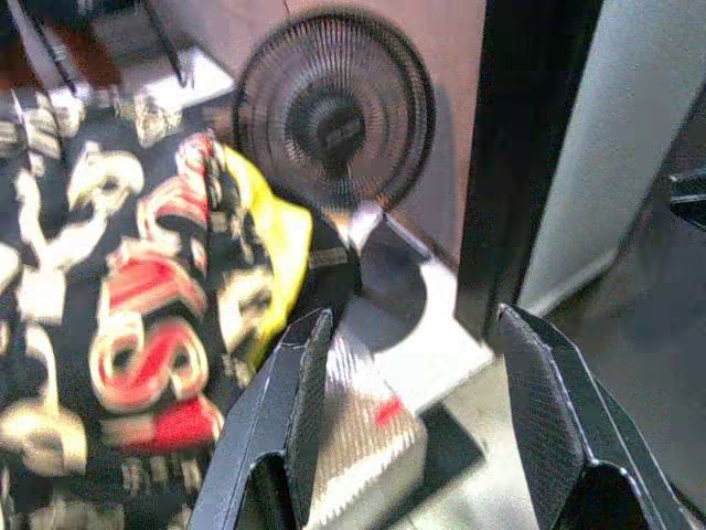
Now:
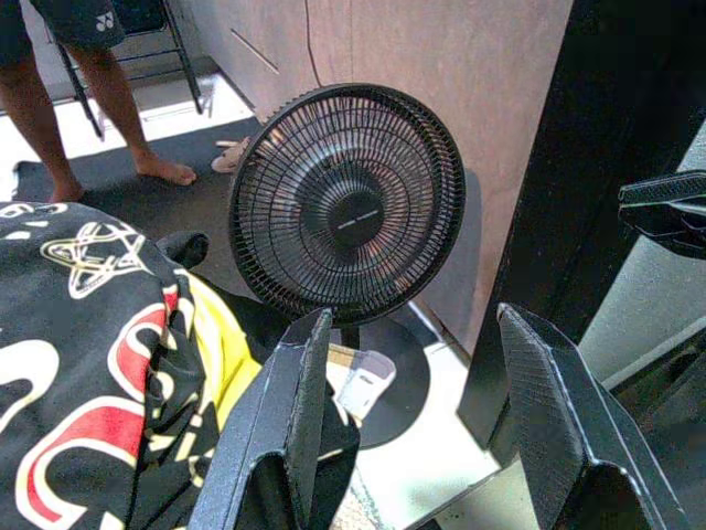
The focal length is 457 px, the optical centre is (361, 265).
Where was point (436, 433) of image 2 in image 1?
[436, 335]
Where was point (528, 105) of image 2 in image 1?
[480, 12]
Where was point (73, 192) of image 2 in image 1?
hidden
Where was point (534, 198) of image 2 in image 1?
[491, 91]
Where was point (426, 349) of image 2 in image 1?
[421, 267]
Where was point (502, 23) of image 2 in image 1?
out of view
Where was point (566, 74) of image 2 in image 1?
out of view
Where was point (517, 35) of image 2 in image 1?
out of view
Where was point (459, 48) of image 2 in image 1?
out of view
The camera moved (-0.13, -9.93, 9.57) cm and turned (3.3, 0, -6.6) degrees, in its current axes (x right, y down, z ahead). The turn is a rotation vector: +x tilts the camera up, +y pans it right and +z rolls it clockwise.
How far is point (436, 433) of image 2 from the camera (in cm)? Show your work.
Same point in image 1: (436, 335)
Lens distortion: small
With the camera's turn undone = (436, 335) rotated by (-3.3, 0, 6.6) degrees = (427, 370)
Parallax in y = 370 - 433 = -63 px
Pixels from centre = 370 - 265 = 105 px
Depth = (focal length · move down - pixels from centre · move ahead) / parallax = (457 · (-9.93) - 105 · 9.57) / (-63) = (-4538.01 - 1004.85) / (-63) = -5542.86 / (-63) = 88.0 cm
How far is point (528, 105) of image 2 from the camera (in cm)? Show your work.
Same point in image 1: (480, 12)
Lens distortion: small
With the camera's turn undone = (480, 12) rotated by (-3.3, 0, 6.6) degrees = (503, 60)
Parallax in y = 60 - 105 = -45 px
Pixels from centre = 60 - 265 = -205 px
Depth = (focal length · move down - pixels from centre · move ahead) / parallax = (457 · (-9.93) - (-205) · 9.57) / (-45) = (-4538.01 - (-1961.85)) / (-45) = -2576.16 / (-45) = 57.2 cm
